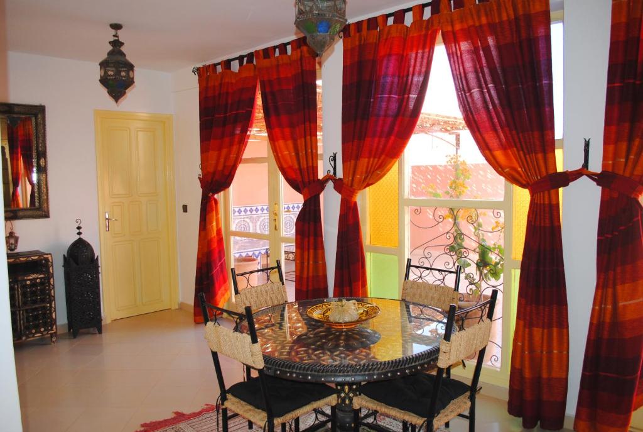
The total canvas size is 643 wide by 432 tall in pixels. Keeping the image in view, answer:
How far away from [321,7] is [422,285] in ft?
5.76

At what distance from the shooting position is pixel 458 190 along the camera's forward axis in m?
3.39

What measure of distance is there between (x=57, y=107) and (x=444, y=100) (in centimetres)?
368

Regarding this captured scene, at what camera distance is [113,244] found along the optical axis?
5.19 m

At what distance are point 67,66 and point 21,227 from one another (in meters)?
1.61

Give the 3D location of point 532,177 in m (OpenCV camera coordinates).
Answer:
(1.22, -0.22, 2.81)

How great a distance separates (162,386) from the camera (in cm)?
358

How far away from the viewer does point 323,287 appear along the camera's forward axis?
3.94 m

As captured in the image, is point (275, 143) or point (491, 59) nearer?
point (491, 59)

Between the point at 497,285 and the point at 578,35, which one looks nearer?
the point at 578,35

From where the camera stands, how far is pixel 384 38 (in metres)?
3.38

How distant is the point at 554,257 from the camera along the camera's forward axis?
2.75m

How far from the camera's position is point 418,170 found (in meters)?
3.59

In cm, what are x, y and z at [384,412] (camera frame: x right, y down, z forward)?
(30, 93, 230)

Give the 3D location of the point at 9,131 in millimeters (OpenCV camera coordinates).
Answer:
(-2857, -770, 4445)

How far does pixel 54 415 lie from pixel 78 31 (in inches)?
114

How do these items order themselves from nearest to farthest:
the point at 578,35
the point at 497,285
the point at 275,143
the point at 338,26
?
1. the point at 338,26
2. the point at 578,35
3. the point at 497,285
4. the point at 275,143

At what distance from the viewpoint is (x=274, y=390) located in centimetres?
242

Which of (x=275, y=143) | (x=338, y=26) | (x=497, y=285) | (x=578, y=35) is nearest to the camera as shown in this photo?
(x=338, y=26)

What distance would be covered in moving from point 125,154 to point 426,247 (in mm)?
3450

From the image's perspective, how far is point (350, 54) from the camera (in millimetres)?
3580

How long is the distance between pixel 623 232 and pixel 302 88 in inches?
98.8

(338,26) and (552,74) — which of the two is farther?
(552,74)
